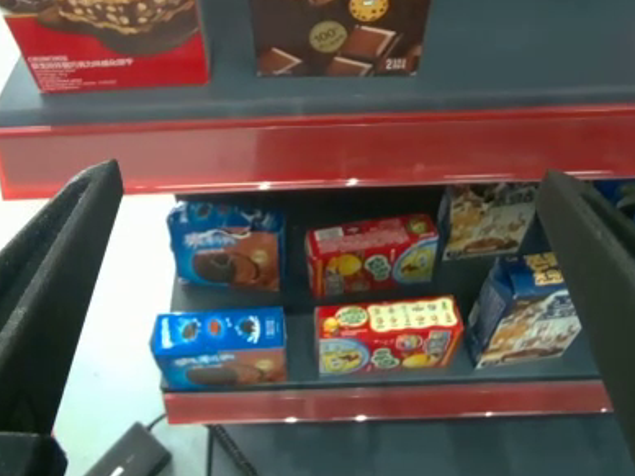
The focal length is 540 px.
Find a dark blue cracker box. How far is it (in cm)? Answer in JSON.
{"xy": [218, 349], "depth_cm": 49.0}
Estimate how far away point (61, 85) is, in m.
0.272
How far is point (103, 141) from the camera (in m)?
0.266
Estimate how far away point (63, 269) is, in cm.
9.5
